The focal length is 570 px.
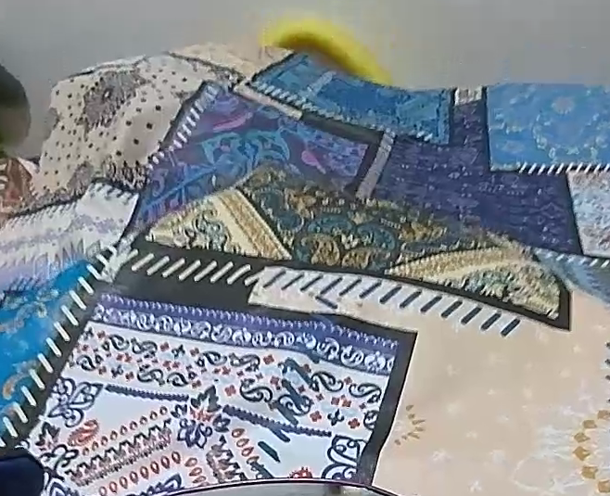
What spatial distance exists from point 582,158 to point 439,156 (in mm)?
162

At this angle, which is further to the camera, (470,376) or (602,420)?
(470,376)

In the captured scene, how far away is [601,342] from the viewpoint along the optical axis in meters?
0.256

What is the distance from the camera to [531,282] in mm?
291

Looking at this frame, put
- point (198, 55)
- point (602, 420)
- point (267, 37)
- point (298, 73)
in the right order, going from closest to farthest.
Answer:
point (602, 420) → point (198, 55) → point (298, 73) → point (267, 37)

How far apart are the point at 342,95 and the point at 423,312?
1.857 ft

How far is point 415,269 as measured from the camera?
0.295 m

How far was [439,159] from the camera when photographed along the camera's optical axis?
636mm

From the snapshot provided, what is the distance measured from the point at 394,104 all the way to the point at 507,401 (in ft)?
2.005

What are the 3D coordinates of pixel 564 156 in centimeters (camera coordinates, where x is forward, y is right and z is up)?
(57.4, 27.4, 11.2)

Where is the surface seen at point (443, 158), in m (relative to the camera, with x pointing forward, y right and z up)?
(0.634, 0.154, 0.105)

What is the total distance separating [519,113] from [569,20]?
2.454 ft

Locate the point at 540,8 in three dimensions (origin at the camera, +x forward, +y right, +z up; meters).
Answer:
(1.181, 0.525, 0.588)

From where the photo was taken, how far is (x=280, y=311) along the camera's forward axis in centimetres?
28.1

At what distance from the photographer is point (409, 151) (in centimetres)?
65.3

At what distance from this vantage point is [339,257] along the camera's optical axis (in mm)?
307

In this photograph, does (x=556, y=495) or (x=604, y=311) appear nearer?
(x=556, y=495)

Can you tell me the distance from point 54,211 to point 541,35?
44.74 inches

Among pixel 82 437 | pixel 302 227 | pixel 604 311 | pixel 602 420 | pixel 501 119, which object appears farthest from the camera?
pixel 501 119

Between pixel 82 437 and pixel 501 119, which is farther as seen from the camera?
pixel 501 119

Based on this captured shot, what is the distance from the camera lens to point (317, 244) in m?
0.315

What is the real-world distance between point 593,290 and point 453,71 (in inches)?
41.27

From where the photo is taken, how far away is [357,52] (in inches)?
53.69
